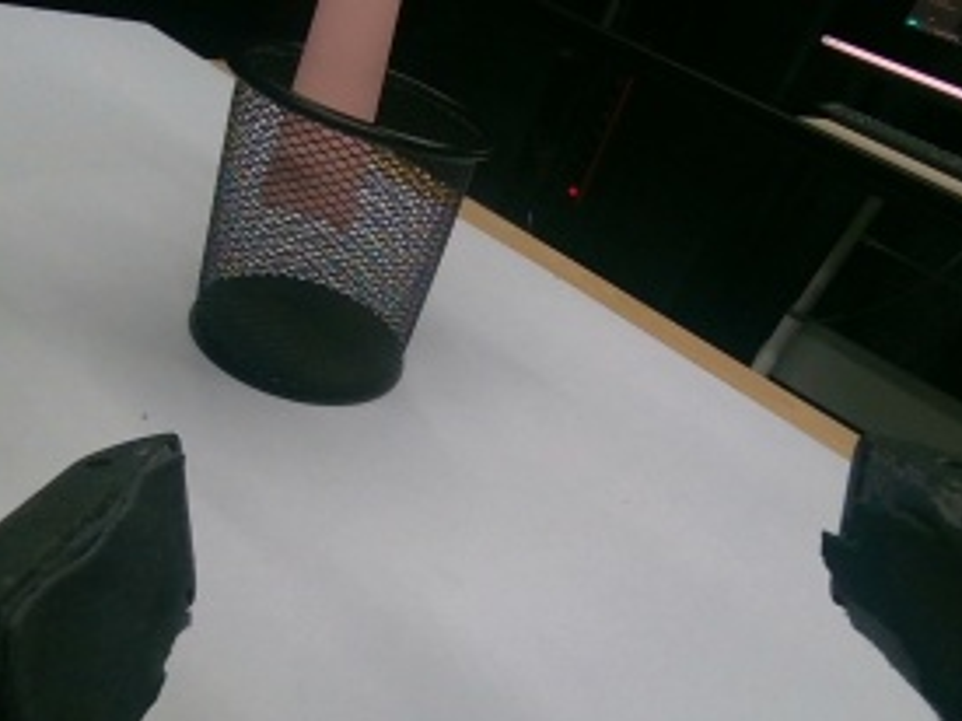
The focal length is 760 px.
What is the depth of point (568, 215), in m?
1.95
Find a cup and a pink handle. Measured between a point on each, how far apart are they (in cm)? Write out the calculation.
Cup: pixel (323, 229), depth ≈ 23.3 cm
Pink handle: pixel (344, 47), depth ≈ 26.0 cm
Gap across the image ≈ 6.9 cm
Depth gap = 26.0 − 23.3 = 2.7 cm
Straight-line distance = √(gap across the image² + depth gap²) = √(6.9² + 2.7²) = 7.4 cm
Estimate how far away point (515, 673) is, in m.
0.20
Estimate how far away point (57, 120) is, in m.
0.39
